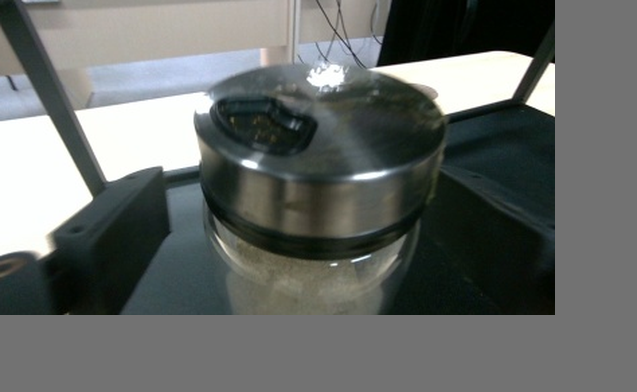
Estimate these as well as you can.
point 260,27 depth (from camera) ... 5.1 feet
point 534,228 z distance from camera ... 0.2 feet
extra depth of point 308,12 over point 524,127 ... 4.0 feet
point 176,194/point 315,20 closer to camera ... point 176,194
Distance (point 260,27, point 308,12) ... 0.9 feet
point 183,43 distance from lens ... 5.0 feet
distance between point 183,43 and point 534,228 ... 5.5 feet
